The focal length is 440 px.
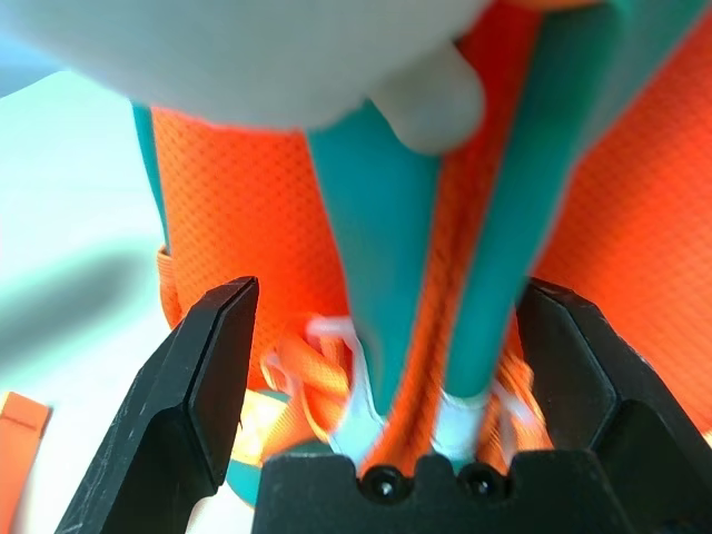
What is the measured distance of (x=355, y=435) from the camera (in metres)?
0.128

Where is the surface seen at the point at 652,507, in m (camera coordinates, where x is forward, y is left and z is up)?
(0.072, -0.051, -0.040)

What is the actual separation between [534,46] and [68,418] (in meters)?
0.291

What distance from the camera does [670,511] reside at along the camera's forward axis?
6.8 cm

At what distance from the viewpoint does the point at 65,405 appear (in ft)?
0.845

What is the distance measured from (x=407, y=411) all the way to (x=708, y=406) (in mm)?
102

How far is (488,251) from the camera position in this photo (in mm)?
93

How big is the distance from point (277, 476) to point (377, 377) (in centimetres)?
6.2

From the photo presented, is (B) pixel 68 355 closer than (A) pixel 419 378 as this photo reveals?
No

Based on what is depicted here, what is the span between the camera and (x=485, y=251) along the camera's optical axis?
93 mm

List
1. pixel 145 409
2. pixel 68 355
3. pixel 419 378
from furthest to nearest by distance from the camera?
1. pixel 68 355
2. pixel 419 378
3. pixel 145 409

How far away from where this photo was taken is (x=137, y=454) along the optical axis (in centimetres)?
6.7

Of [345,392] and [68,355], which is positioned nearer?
[345,392]

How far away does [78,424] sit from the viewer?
24.7cm

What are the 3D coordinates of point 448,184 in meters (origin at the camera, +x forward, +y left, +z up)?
(0.089, -0.020, 0.017)

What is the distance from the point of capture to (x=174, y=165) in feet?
0.461

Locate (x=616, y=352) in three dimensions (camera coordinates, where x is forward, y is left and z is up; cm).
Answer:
(8.4, -5.2, -1.7)

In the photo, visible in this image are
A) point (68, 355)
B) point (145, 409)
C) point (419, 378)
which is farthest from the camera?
point (68, 355)

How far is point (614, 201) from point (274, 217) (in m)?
0.101

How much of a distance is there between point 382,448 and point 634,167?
0.339 feet

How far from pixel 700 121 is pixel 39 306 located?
15.87 inches

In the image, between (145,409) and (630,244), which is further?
(630,244)

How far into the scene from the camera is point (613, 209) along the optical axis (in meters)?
0.123
